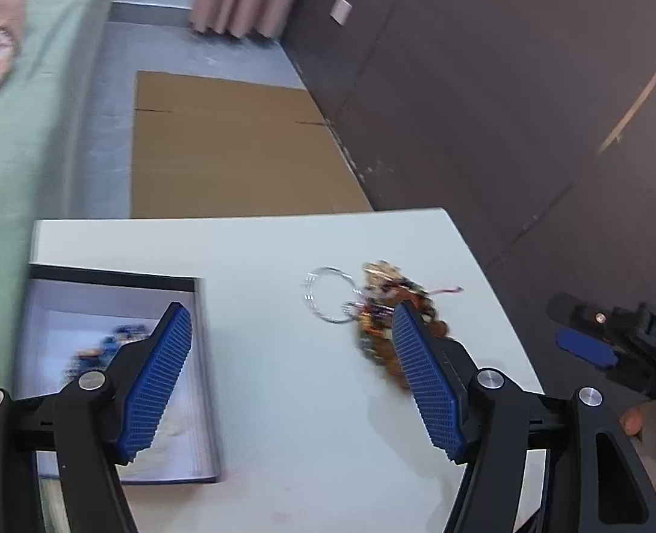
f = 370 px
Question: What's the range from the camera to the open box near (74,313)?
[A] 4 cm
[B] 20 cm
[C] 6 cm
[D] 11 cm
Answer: B

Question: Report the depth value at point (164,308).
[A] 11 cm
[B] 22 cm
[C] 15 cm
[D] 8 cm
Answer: B

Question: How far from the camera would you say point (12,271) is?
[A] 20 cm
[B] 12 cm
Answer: A

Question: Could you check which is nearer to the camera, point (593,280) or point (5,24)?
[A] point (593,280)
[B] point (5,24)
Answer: B

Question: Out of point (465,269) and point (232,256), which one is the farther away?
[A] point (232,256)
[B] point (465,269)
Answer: B

